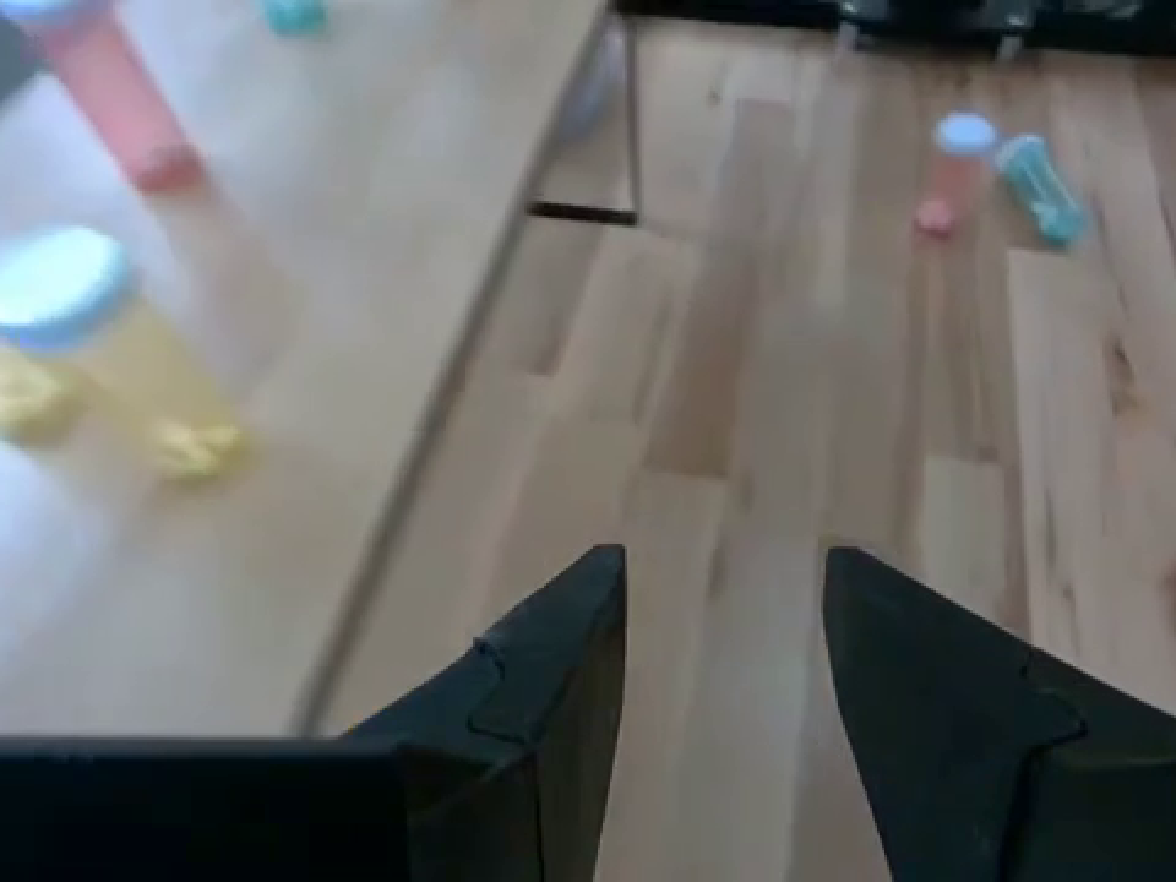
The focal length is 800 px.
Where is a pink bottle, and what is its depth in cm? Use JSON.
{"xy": [77, 60], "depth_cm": 22.1}
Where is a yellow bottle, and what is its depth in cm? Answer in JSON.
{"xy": [55, 295], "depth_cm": 14.6}
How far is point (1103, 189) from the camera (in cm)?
46.0
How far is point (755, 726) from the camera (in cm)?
29.8
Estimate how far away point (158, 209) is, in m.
0.243
